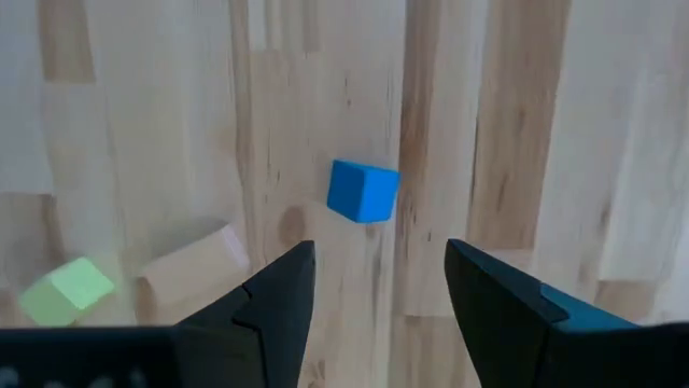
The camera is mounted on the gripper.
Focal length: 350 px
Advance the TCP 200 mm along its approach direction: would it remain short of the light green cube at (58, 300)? no
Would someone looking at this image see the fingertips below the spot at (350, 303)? no
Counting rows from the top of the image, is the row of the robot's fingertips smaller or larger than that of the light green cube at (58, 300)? smaller
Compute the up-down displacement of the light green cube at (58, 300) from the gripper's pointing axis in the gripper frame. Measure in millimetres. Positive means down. +95
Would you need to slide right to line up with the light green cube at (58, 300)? no
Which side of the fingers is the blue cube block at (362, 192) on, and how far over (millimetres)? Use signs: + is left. +4
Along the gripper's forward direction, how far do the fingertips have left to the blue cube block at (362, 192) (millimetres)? 86
